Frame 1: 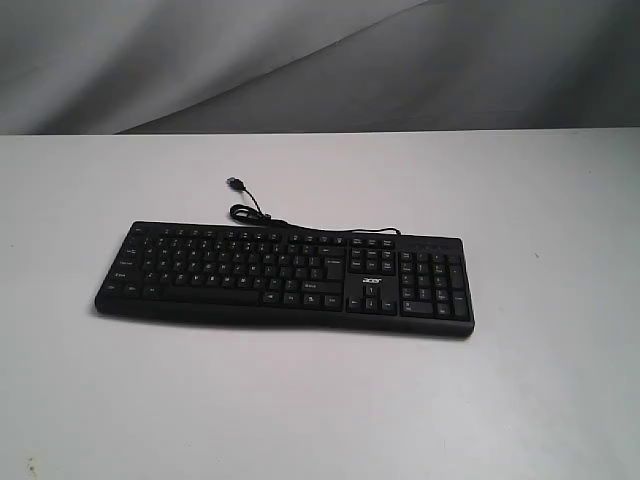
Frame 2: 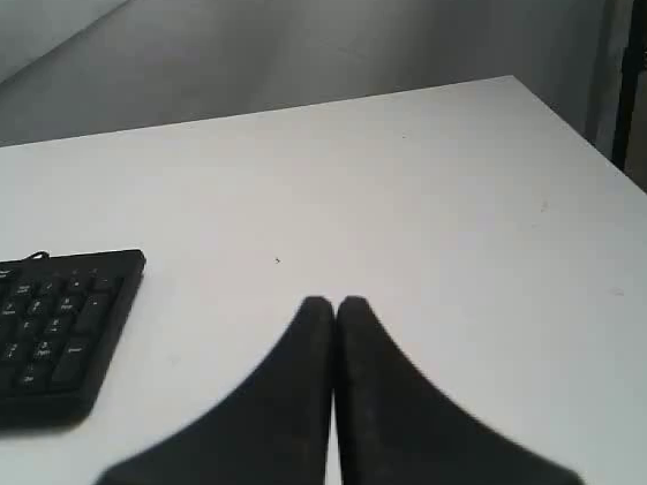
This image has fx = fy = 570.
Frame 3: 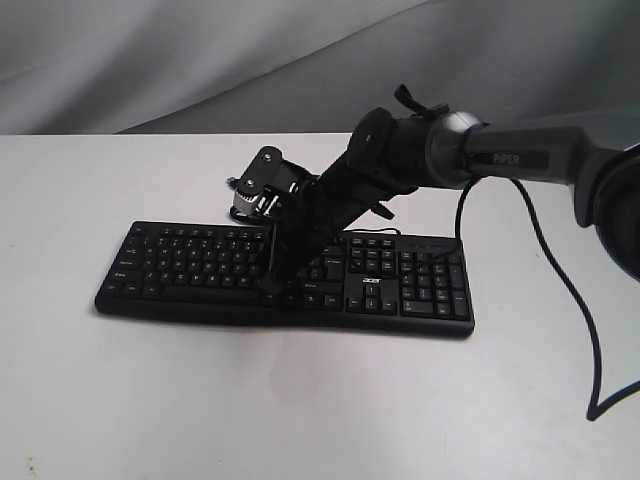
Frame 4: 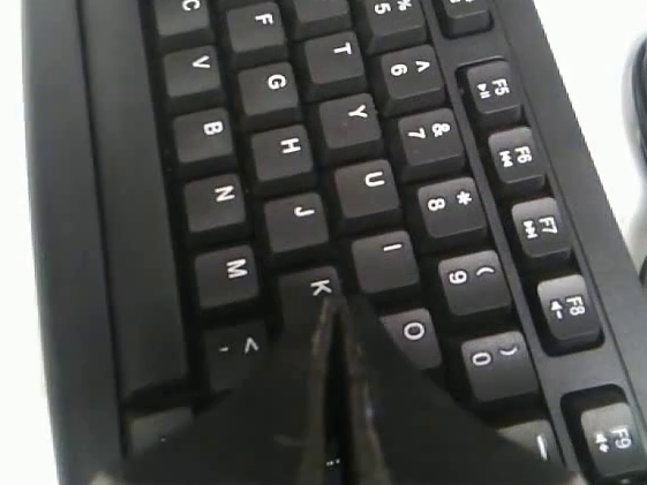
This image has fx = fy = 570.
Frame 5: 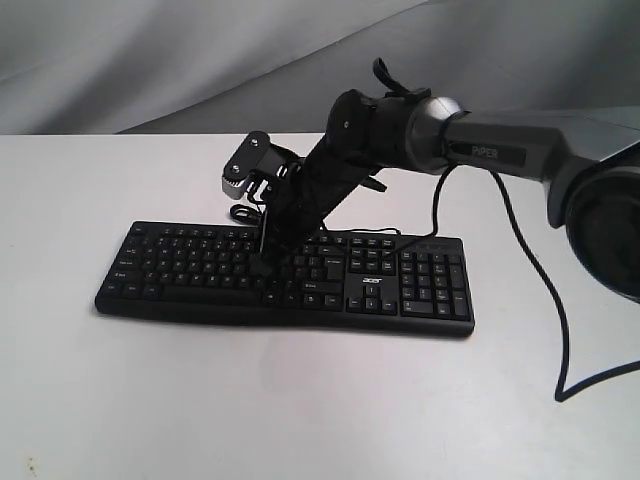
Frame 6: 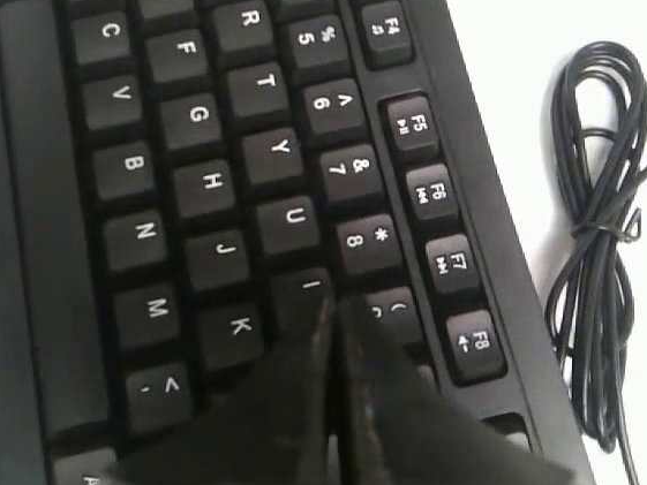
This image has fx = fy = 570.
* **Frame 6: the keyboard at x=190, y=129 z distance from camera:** 14.6 centimeters.
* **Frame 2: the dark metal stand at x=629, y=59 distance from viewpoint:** 75.0 centimeters.
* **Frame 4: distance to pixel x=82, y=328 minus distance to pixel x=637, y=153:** -2.2 centimeters.
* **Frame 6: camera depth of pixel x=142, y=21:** 15.2 centimeters.
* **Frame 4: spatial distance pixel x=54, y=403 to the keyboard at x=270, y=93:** 9.1 centimeters.
